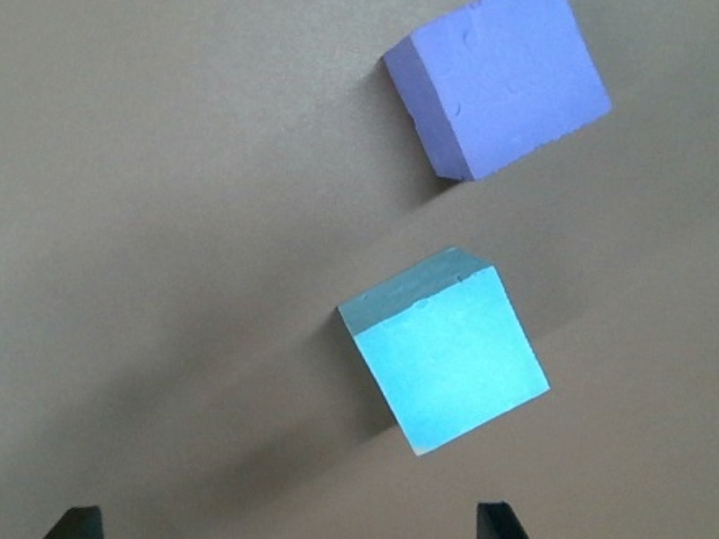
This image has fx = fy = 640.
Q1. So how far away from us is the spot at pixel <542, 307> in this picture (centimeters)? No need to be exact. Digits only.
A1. 31

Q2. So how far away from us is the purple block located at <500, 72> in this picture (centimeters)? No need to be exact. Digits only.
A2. 24

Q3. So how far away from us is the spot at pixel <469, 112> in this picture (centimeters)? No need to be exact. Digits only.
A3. 24

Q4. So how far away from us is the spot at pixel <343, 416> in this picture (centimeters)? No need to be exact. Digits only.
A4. 31

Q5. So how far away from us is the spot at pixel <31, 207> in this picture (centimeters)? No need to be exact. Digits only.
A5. 28

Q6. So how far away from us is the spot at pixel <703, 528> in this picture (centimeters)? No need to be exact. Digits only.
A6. 35

